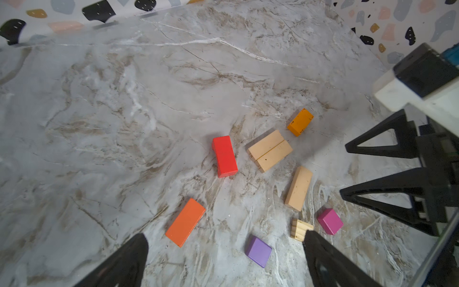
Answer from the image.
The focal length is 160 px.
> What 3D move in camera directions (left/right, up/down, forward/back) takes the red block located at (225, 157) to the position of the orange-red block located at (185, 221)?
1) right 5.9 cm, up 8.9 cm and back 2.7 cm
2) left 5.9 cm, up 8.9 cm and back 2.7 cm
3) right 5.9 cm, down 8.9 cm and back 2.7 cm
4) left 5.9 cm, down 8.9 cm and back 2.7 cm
4
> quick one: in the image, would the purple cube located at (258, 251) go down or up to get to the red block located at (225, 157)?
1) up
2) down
1
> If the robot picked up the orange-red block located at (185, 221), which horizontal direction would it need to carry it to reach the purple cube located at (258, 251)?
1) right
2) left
1
